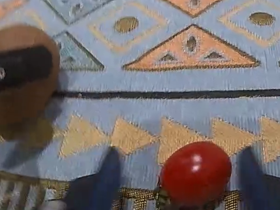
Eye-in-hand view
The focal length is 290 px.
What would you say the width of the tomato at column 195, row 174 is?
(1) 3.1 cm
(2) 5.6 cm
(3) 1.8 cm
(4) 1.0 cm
1
